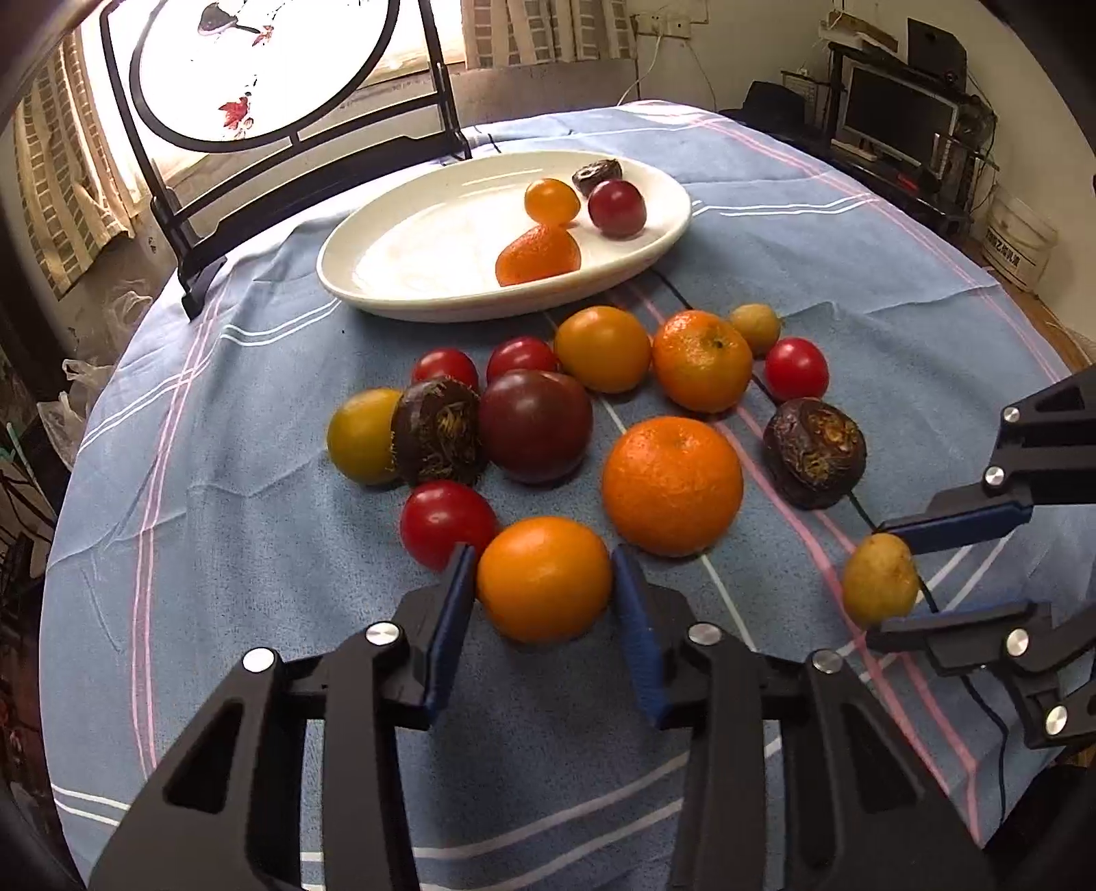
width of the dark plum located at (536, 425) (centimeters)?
3.9 cm
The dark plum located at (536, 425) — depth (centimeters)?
13.7 cm
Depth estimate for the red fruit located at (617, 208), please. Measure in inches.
9.0 in
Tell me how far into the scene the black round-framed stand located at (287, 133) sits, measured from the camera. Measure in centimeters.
28.8 cm
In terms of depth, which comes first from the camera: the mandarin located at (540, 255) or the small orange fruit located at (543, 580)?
The small orange fruit
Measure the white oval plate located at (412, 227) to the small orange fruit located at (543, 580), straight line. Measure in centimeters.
30.9 cm
